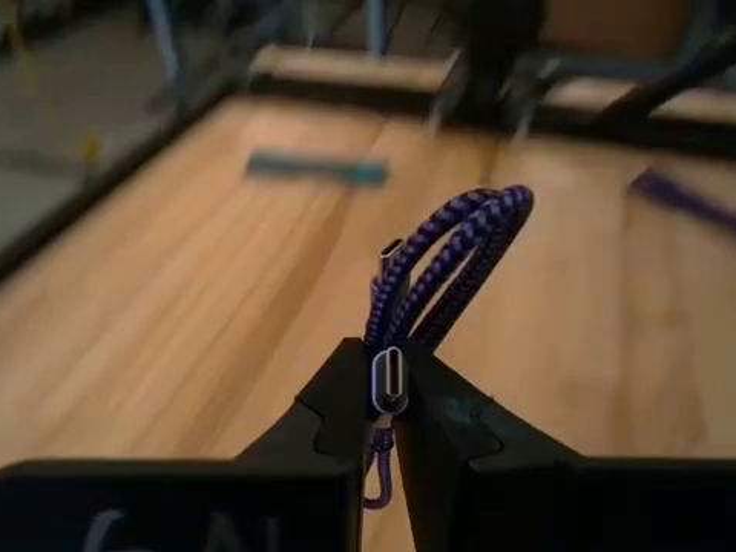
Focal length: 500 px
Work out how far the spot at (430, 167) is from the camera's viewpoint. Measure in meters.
0.59 meters
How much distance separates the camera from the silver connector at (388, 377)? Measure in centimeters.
9 centimeters
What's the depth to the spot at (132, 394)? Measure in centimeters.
35 centimeters
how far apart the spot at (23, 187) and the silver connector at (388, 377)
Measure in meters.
2.71 meters
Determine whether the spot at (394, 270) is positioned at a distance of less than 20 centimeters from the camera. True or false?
true
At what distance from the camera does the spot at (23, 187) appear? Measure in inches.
87 inches
